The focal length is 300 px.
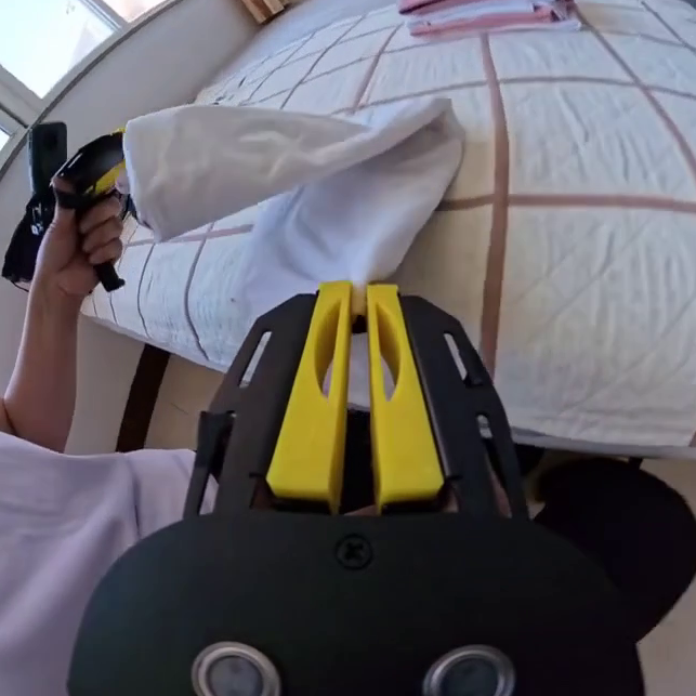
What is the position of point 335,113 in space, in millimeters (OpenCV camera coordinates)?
(-28, -412, 437)

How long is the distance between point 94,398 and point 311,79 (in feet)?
6.224

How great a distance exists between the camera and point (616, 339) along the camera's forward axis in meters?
0.186

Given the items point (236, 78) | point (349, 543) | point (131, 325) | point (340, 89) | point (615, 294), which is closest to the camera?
point (349, 543)

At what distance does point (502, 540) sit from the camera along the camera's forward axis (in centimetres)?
4.6

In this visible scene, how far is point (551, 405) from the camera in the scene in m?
0.233

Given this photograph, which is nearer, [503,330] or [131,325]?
[503,330]

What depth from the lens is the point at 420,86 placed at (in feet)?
1.195

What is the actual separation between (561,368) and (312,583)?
0.836ft

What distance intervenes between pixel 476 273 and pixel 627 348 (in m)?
0.148

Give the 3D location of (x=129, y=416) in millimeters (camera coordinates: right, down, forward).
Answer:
(-1384, 447, 1619)

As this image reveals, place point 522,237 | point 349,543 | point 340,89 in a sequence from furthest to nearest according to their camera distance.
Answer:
point 340,89
point 522,237
point 349,543

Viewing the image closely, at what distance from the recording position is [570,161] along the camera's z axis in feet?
0.722

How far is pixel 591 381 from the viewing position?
204 mm

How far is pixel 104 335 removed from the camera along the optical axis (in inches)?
55.63

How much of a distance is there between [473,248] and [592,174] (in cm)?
15.4

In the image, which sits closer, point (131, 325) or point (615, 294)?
point (615, 294)

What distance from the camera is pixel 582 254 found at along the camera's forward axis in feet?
0.671

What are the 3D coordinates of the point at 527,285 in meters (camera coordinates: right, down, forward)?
(0.154, -0.052, 0.228)

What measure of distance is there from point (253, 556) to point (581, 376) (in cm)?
26.7

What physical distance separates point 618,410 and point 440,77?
1.722 ft

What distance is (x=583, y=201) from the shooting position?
20.9 centimetres
